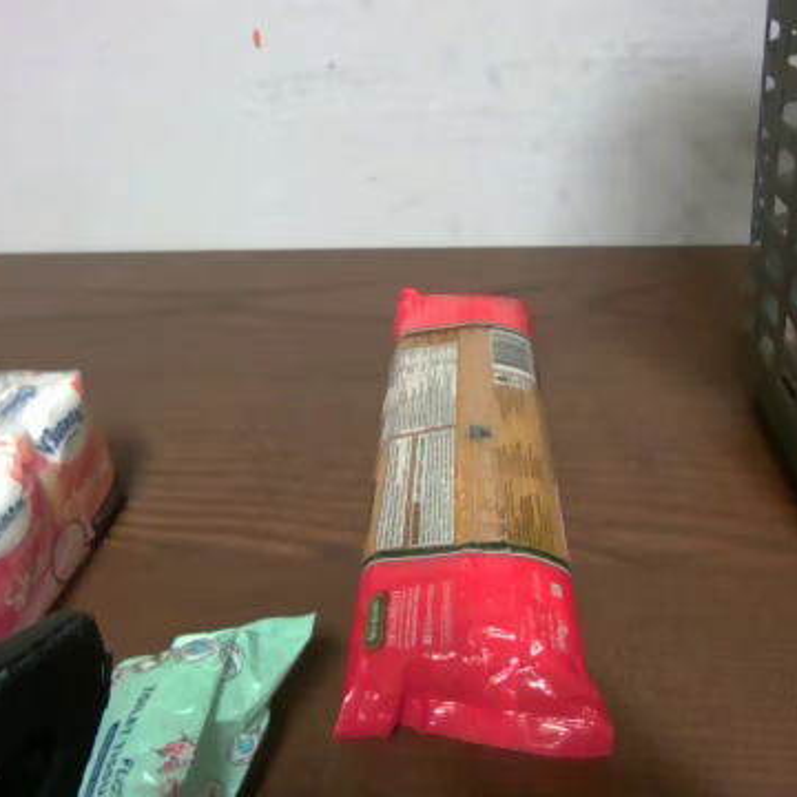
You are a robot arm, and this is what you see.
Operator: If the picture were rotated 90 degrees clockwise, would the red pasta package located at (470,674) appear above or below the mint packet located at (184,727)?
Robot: below
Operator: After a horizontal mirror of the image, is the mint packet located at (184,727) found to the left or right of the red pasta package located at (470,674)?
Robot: right
